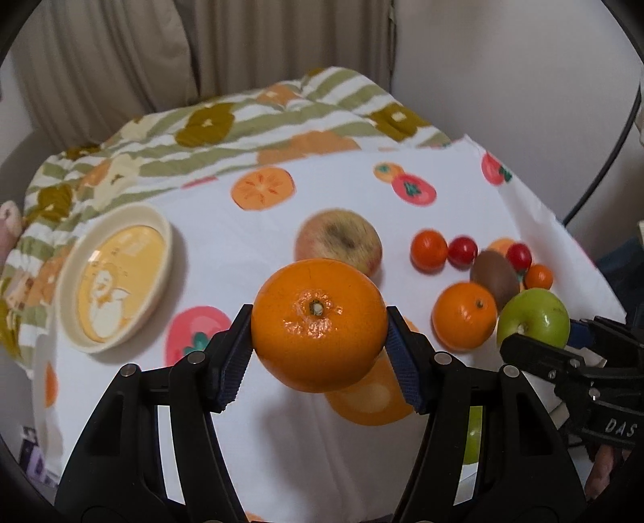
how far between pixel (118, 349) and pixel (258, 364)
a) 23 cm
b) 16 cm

b) 16 cm

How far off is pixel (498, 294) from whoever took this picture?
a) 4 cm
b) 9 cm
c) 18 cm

c) 18 cm

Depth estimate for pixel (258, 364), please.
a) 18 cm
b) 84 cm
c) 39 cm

a) 18 cm

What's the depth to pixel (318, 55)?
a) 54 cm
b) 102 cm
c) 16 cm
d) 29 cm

b) 102 cm

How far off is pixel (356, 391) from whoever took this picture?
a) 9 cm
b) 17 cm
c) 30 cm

b) 17 cm

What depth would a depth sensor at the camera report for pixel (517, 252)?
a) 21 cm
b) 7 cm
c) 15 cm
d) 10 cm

a) 21 cm

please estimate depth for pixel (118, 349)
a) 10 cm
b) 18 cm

b) 18 cm

